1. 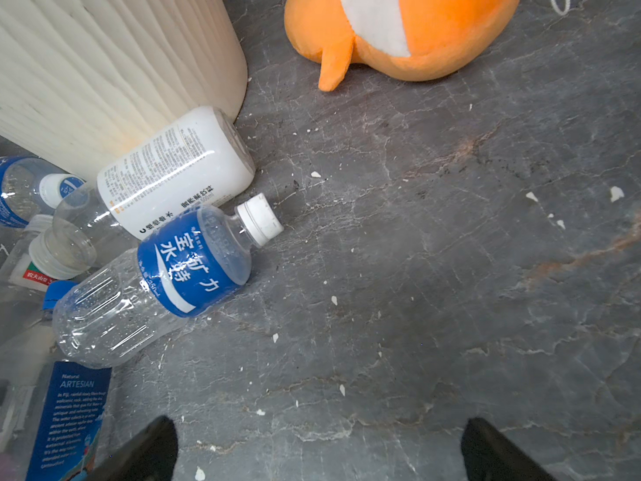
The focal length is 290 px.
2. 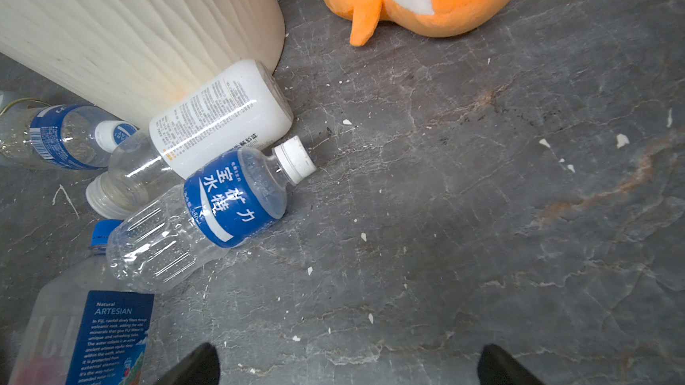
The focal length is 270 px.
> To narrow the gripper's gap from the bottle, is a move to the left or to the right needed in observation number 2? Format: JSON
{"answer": "left"}
